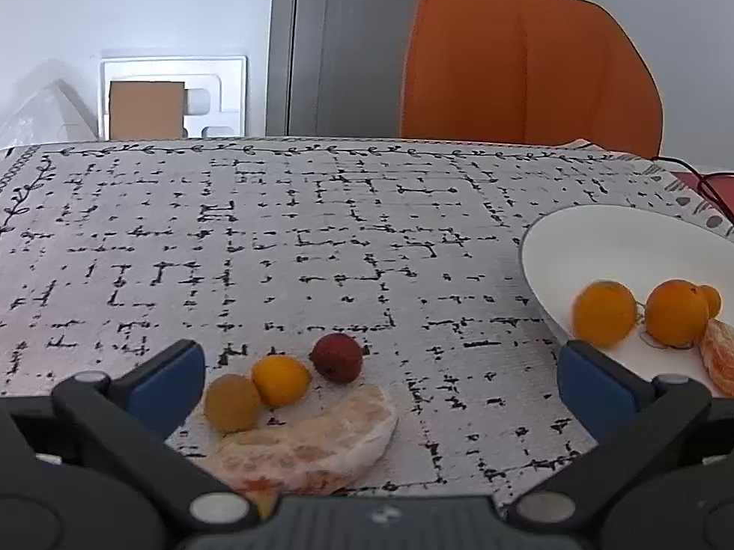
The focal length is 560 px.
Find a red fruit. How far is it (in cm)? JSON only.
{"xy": [338, 355], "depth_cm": 25.2}
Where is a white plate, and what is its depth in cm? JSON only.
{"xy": [615, 238], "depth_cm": 36.8}
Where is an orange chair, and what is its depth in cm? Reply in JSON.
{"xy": [529, 66], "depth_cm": 84.2}
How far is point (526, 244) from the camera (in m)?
0.319
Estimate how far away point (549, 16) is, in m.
0.841
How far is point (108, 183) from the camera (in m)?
0.407
